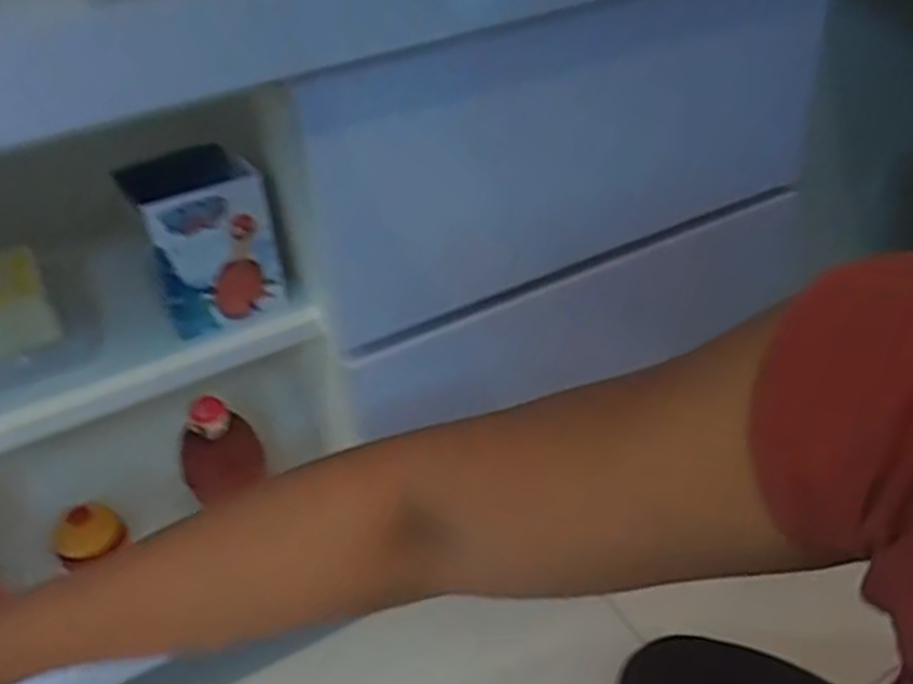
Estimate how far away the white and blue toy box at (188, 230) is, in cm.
67.7
